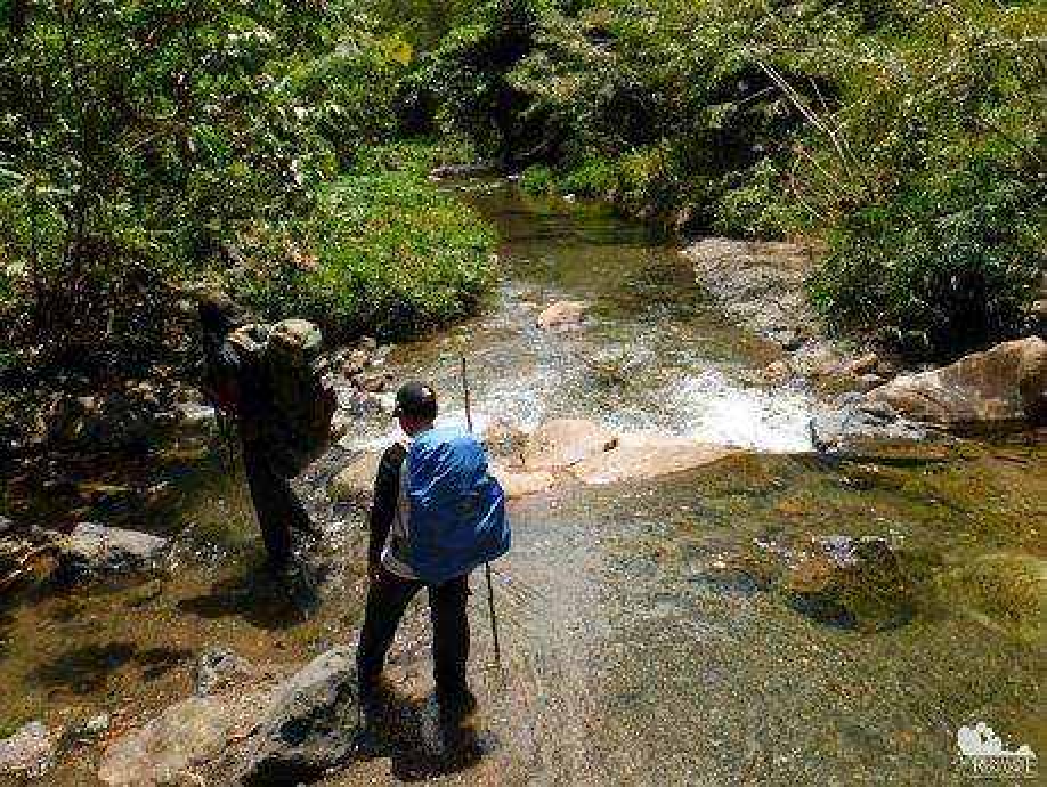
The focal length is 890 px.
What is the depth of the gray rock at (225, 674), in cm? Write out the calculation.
Endpoints: (195, 687), (255, 666)
Real size ≈ 38.6 cm
Size in pixels = √((255 − 195)² + (687 − 666)²) = 64 px
Distance from the camera = focal length × real size / size in pixels = 890 × 38.6 / 64 = 536.8 cm
